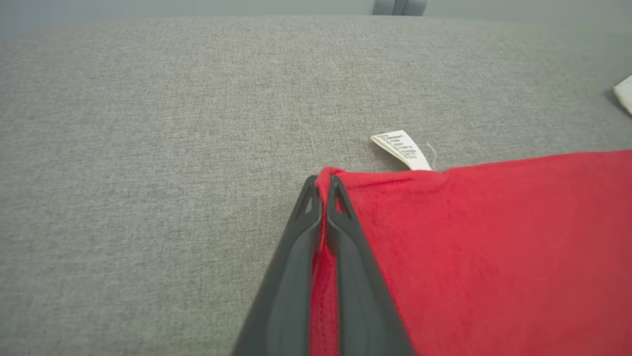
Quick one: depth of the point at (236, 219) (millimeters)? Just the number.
114
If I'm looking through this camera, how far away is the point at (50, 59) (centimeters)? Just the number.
16
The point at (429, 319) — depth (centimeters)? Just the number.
10
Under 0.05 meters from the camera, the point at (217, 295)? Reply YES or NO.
NO
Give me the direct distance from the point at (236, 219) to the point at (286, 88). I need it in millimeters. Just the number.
87
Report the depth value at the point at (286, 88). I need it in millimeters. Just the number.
154
